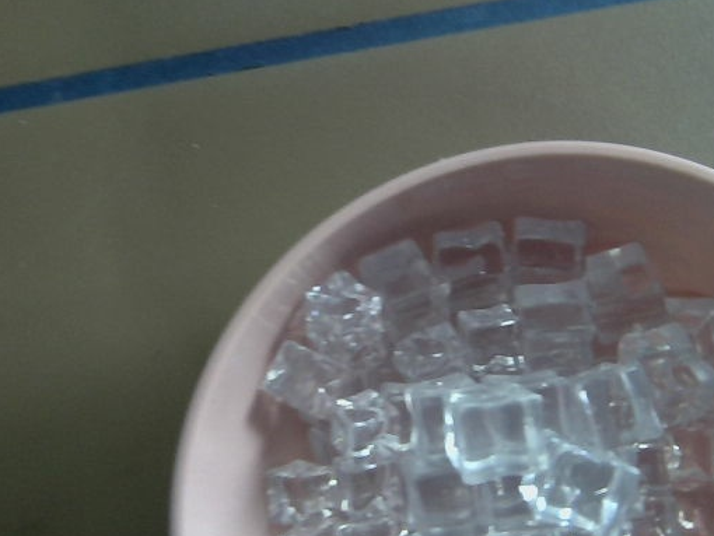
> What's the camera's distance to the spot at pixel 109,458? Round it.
Roughly 26 centimetres.
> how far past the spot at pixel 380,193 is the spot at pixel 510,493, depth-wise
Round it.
That's about 5 centimetres.
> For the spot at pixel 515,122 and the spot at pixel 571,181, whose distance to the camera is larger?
My answer is the spot at pixel 515,122.
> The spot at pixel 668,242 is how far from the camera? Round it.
Around 20 centimetres.
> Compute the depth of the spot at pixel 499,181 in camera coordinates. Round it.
That's 18 centimetres.
